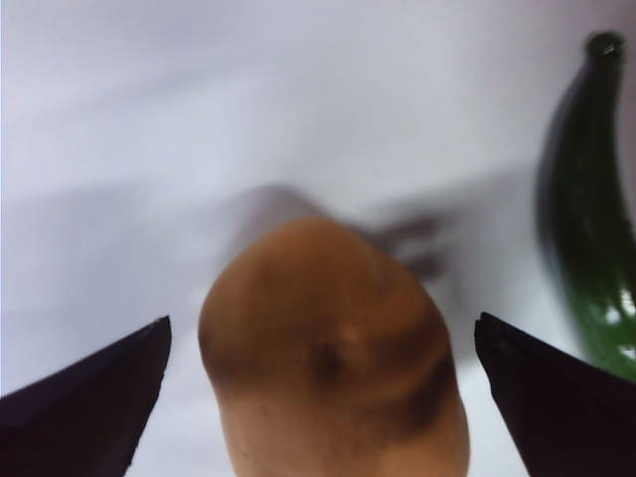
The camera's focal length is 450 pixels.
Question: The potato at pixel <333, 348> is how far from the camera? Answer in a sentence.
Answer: Measured from the camera, the potato at pixel <333, 348> is 9.9 centimetres away.

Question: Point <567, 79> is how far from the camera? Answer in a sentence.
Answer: Measured from the camera, point <567, 79> is 16.8 centimetres away.

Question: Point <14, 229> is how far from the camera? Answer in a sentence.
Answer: Measured from the camera, point <14, 229> is 15.4 centimetres away.

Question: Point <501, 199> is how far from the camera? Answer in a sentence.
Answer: Measured from the camera, point <501, 199> is 17.0 centimetres away.

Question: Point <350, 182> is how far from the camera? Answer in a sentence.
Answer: Measured from the camera, point <350, 182> is 16.5 centimetres away.

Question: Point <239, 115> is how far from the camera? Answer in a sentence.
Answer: Measured from the camera, point <239, 115> is 15.9 centimetres away.

